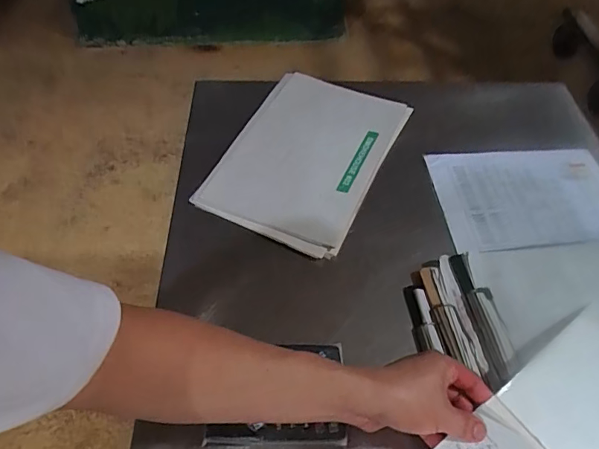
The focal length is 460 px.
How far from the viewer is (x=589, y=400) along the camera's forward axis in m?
0.48

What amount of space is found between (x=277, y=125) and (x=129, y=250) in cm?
121.9

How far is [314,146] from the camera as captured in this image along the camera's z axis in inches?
30.07

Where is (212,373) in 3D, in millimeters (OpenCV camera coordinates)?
(-71, 122, 378)

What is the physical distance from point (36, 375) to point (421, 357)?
1.071 feet

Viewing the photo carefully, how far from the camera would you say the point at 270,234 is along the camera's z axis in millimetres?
642

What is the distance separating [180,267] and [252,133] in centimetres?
28.5

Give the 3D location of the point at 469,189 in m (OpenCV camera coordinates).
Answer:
(0.267, -0.054, 0.725)

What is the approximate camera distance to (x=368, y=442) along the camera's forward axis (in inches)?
19.13

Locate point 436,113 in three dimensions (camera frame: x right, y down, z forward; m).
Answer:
(0.248, -0.202, 0.836)

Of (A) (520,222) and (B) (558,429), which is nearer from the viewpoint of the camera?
(B) (558,429)

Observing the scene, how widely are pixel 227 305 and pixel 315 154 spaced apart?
0.981 ft

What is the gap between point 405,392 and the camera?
0.41 meters

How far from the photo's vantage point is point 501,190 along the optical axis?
0.73m

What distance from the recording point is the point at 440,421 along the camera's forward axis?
41.9 centimetres

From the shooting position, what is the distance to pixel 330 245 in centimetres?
63.2

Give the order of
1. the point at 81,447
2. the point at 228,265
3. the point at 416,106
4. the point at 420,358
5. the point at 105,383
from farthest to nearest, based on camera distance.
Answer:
1. the point at 81,447
2. the point at 416,106
3. the point at 228,265
4. the point at 420,358
5. the point at 105,383

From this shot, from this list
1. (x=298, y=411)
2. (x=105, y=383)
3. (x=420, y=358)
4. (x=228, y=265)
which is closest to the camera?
(x=105, y=383)

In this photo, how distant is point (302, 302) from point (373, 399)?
20.2 centimetres

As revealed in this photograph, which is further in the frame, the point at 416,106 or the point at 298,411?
the point at 416,106

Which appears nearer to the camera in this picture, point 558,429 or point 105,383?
point 105,383

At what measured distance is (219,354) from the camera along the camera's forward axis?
0.39 meters

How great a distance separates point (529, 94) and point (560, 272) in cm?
42.0
